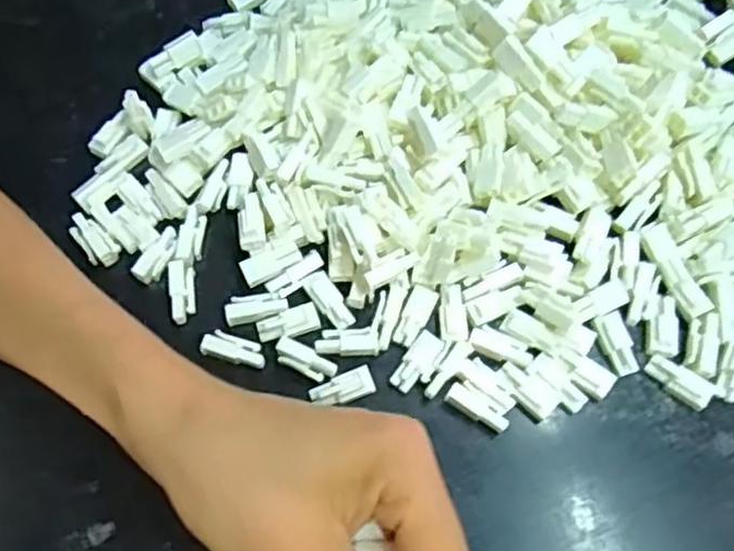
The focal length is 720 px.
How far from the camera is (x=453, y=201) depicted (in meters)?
0.305

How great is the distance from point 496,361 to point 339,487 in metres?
0.101

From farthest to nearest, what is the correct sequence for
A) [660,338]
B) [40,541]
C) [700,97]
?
1. [700,97]
2. [660,338]
3. [40,541]

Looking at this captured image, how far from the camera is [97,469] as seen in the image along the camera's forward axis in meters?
0.272

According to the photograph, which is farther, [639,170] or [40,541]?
[639,170]

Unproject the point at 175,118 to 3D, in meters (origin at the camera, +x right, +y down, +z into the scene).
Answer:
(-0.087, -0.071, 0.322)

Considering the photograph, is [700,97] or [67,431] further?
[700,97]

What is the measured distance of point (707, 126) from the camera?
32.0 centimetres

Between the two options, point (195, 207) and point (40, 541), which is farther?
point (195, 207)

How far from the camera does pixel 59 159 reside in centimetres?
31.8

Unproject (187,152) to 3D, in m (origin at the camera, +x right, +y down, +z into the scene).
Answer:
(-0.078, -0.053, 0.309)

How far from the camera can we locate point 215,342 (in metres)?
0.281

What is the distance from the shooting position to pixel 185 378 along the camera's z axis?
22.7 cm

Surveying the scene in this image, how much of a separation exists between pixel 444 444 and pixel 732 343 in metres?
0.120

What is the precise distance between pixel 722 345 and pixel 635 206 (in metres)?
0.064

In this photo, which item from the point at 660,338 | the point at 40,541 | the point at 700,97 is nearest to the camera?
the point at 40,541

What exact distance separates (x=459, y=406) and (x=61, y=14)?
0.896 ft

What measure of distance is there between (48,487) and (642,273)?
249mm

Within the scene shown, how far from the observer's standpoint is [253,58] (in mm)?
322

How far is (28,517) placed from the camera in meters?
0.266

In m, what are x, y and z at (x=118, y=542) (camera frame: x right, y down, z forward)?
(-0.093, 0.100, 0.264)

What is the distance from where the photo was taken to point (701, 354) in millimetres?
290

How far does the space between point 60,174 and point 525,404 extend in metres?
0.221
